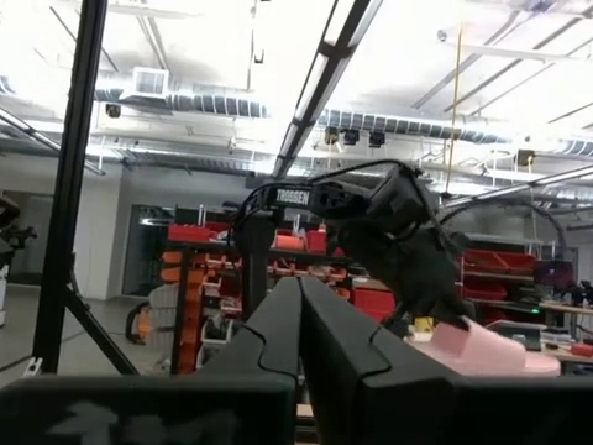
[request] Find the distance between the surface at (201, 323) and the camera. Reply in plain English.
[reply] Around 7.7ft.
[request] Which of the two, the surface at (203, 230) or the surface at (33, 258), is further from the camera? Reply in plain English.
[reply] Farther: the surface at (33, 258)
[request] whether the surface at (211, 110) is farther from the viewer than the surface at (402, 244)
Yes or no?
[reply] Yes
